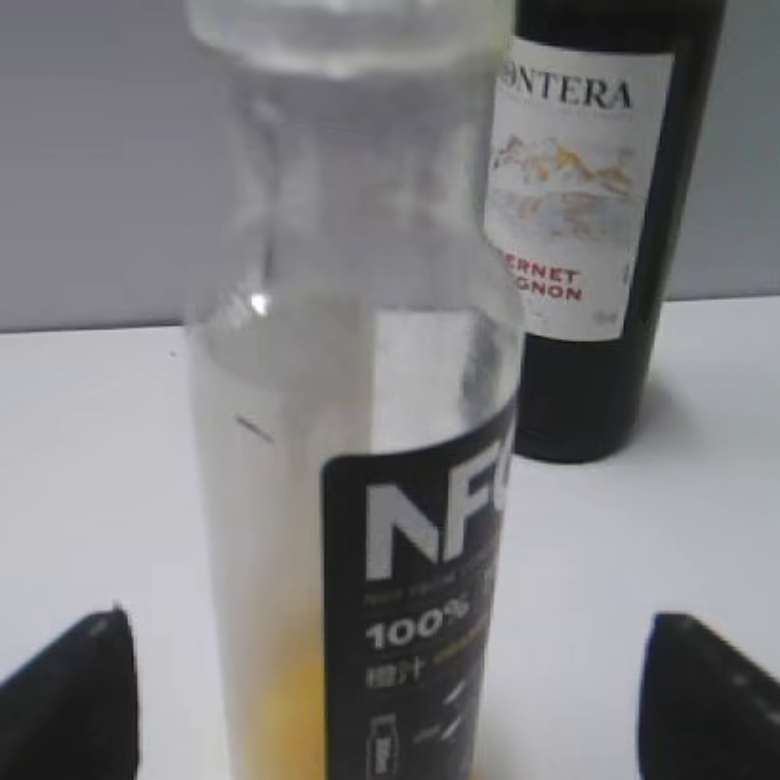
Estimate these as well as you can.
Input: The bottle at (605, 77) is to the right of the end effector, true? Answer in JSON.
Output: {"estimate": true}
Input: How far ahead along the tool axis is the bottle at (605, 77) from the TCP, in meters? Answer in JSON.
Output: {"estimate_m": 0.192}
